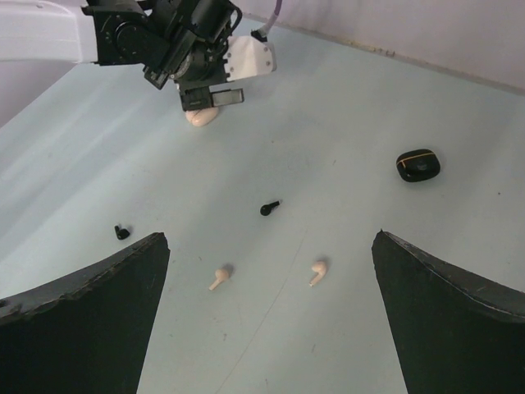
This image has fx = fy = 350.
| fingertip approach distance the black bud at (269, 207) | 22.2 cm. |
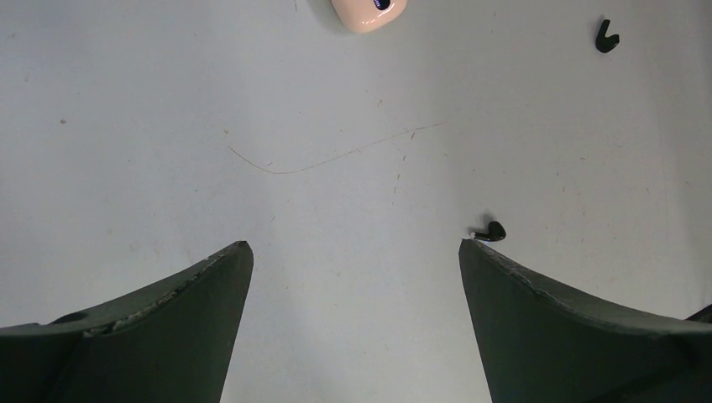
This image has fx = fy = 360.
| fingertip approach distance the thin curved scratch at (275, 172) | 9.8 cm. |
